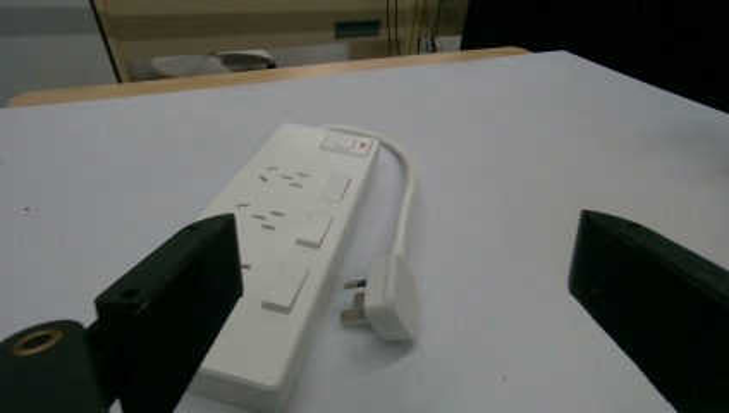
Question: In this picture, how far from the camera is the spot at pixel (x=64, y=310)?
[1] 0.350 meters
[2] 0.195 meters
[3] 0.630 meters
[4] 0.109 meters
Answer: [2] 0.195 meters

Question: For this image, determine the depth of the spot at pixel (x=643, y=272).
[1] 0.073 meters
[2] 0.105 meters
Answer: [1] 0.073 meters

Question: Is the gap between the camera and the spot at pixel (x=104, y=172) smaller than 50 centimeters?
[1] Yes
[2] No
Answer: [1] Yes

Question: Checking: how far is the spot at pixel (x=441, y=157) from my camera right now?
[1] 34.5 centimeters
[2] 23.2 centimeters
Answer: [1] 34.5 centimeters

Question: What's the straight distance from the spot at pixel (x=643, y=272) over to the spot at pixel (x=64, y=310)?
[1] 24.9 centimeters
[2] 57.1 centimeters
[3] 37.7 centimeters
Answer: [1] 24.9 centimeters

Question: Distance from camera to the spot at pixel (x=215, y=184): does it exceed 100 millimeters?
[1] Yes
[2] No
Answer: [1] Yes

